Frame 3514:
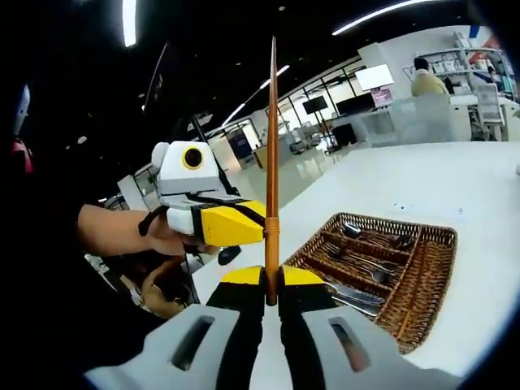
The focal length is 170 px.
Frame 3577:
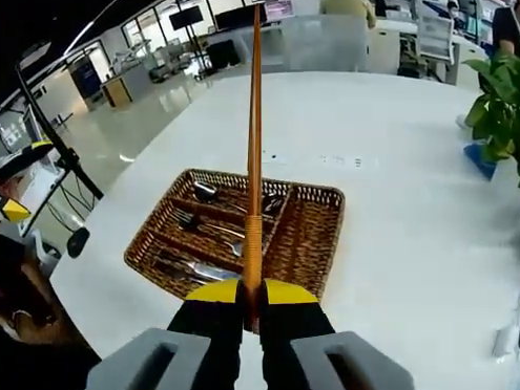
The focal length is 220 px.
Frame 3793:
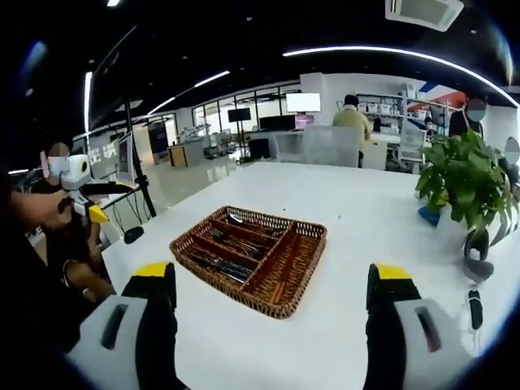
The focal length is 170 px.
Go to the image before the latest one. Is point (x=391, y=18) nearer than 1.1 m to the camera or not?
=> No
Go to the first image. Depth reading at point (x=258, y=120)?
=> 6.48 m or so.
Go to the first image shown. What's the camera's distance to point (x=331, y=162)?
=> Somewhere near 3.73 m.
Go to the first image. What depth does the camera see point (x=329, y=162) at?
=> Its depth is about 3.82 m.
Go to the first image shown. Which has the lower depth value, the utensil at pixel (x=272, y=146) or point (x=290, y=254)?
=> Closer: the utensil at pixel (x=272, y=146)
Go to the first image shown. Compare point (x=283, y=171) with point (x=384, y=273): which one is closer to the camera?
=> Point (x=384, y=273) is closer to the camera.
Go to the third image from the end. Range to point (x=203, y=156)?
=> 0.20 m.
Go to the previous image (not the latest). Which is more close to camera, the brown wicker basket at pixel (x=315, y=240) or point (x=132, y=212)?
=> It looks like the brown wicker basket at pixel (x=315, y=240) is nearer.
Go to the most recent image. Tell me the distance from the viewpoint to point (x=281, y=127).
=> About 4.86 m from the camera.
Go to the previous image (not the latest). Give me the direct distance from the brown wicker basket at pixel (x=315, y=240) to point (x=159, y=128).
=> It's about 3.05 m.
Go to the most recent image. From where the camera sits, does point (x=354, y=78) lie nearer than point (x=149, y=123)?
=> Yes
